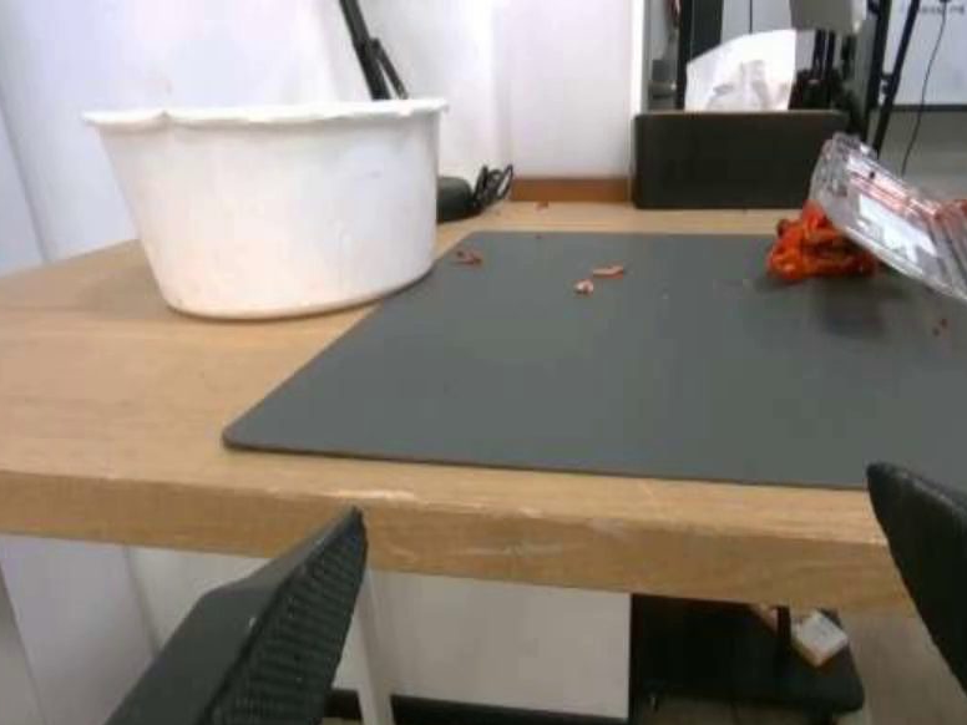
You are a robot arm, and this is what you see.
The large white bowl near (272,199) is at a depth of 35.9 centimetres.
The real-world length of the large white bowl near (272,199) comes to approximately 19.5 centimetres.
